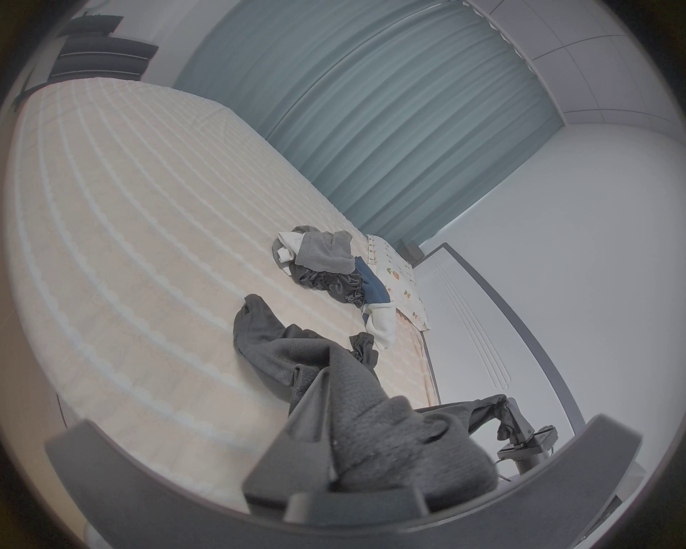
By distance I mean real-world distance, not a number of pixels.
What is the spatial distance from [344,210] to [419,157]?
79.9 cm

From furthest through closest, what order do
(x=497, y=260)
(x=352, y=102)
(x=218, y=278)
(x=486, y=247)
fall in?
(x=352, y=102)
(x=486, y=247)
(x=497, y=260)
(x=218, y=278)

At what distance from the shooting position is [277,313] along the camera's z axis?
36.7 centimetres

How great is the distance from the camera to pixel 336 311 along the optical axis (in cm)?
53.0

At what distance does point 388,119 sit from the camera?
1.201 m

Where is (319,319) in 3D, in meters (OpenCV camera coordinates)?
(-0.058, 0.112, 0.452)

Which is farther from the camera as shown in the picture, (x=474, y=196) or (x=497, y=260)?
(x=474, y=196)

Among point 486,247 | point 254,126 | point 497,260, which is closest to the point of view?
point 497,260

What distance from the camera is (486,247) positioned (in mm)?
969

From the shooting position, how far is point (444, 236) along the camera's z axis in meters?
1.457

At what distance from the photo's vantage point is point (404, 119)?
1182 mm

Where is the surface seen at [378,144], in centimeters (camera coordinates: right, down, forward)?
(29.4, -106.4, 131.4)

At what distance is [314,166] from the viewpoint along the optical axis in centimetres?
146.0

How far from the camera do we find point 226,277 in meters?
0.320

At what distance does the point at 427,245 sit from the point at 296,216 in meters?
1.297

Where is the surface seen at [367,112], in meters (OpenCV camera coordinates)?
(0.204, -1.308, 1.192)

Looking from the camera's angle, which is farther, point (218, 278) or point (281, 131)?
point (281, 131)

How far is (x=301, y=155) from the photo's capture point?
4.676ft

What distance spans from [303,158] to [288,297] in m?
1.482

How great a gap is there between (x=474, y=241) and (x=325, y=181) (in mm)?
1281

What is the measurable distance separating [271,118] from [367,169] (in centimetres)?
98.7

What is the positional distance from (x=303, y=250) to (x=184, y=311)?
279 mm

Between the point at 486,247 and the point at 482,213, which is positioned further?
the point at 482,213
